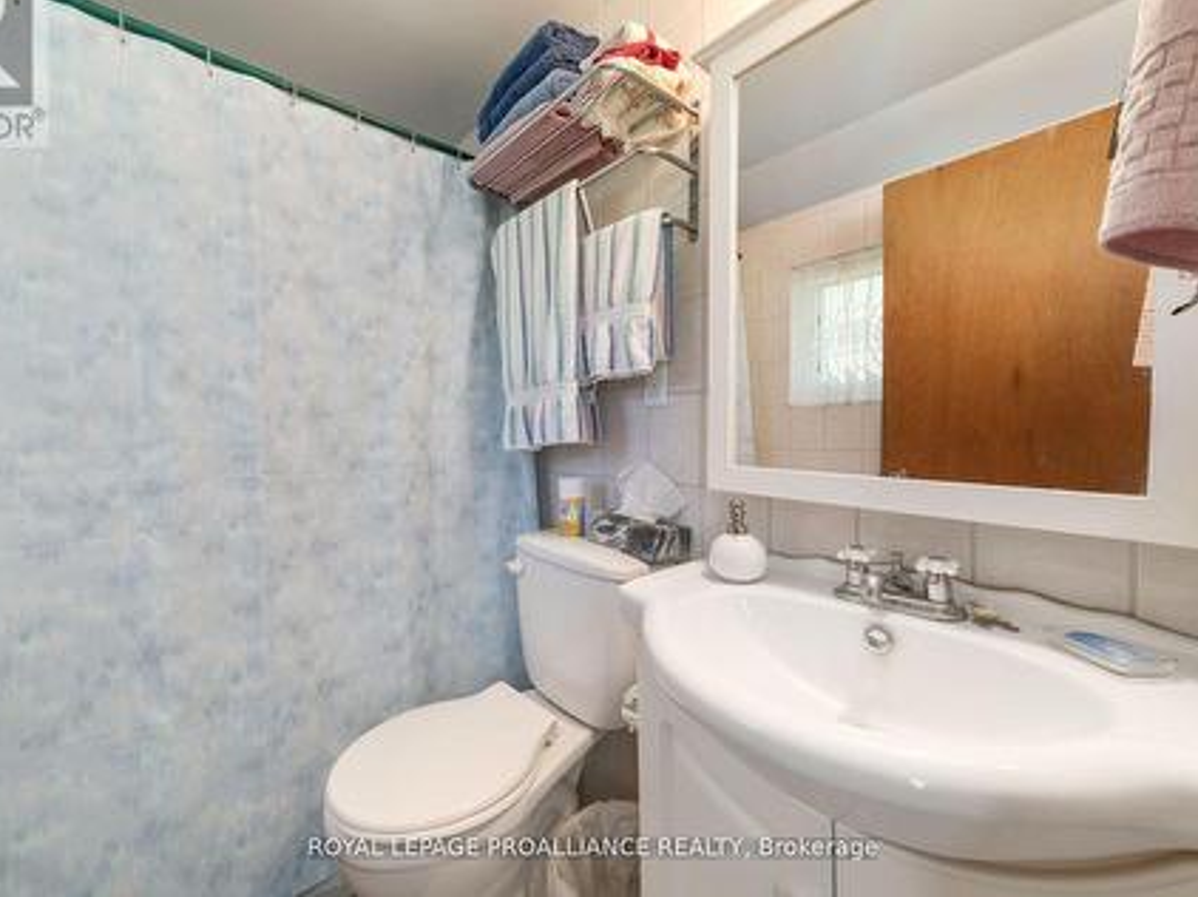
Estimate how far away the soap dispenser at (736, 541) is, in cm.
81.2
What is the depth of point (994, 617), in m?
0.636
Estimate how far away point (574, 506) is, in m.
1.234
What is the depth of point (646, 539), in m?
1.059
